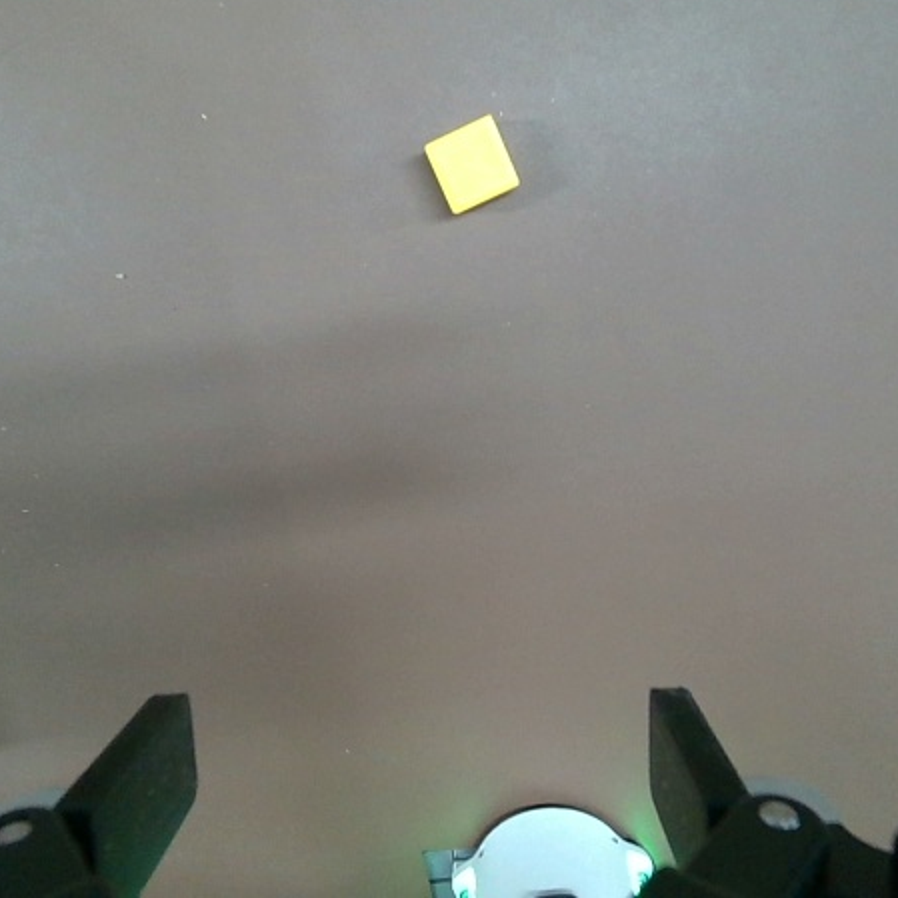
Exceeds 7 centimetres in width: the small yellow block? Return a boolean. false
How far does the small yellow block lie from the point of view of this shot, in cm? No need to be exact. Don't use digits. fifty-two centimetres
